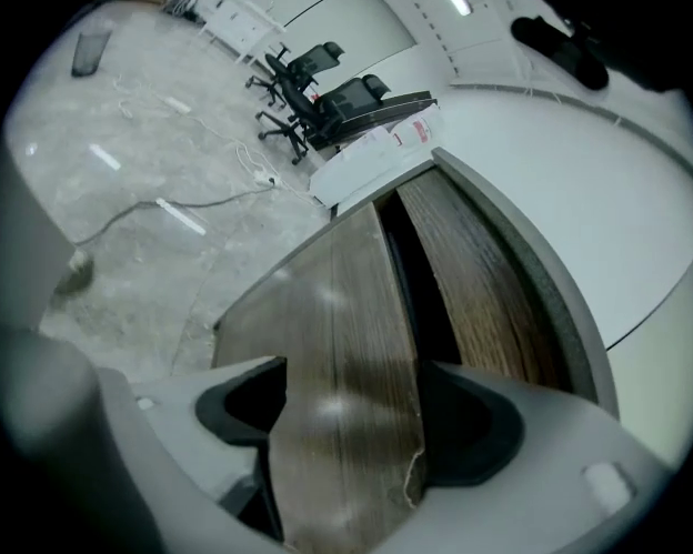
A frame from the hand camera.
**Question:** How far is the point at (x=340, y=316) located from the spot at pixel (x=250, y=311), in centimeters? A rough figure will do. Answer in JSON.
**Answer:** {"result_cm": 17}

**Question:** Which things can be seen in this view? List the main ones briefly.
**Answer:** Gripper jaws, wooden furniture, office chairs, waste bin, cables

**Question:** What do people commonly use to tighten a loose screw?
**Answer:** A screwdriver

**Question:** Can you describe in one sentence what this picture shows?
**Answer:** A fisheye view from a gripper shows its pale jaws with dark pads around a wooden panel on a piece of wood-grain furniture, in a room with office chairs and a shiny grey floor.

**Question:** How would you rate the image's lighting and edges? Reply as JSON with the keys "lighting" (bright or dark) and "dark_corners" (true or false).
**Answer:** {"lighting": "bright", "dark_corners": true}

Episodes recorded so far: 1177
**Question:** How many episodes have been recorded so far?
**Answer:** 1177 episodes

